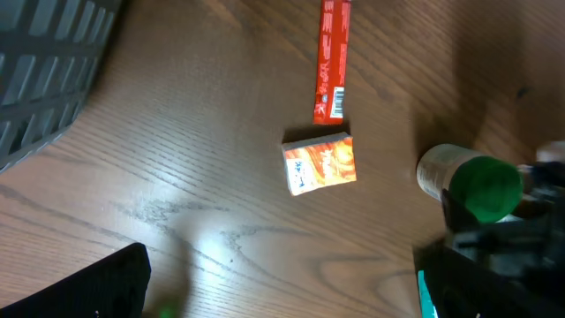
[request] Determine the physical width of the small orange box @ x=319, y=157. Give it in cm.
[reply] 5.1 cm
